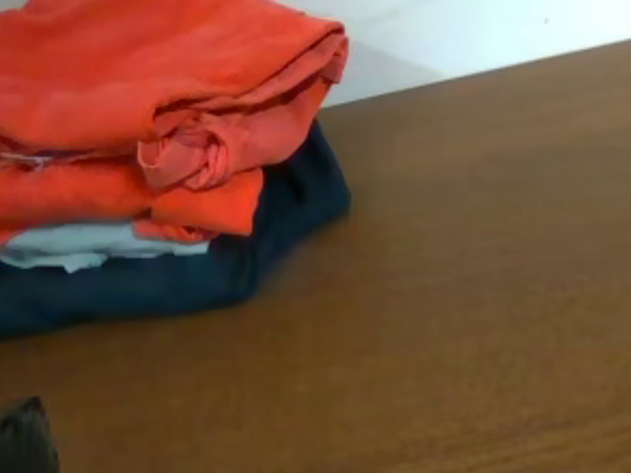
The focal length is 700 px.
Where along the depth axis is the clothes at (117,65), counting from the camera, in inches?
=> That's 16.1 inches.
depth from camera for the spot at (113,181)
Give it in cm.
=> Looks like 38.7 centimetres.
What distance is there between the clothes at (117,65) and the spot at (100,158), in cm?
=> approx 5.8 centimetres
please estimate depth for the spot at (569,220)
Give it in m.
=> 0.394 metres.
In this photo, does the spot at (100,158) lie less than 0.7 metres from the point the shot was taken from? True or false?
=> True
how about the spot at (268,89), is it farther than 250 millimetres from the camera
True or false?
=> True
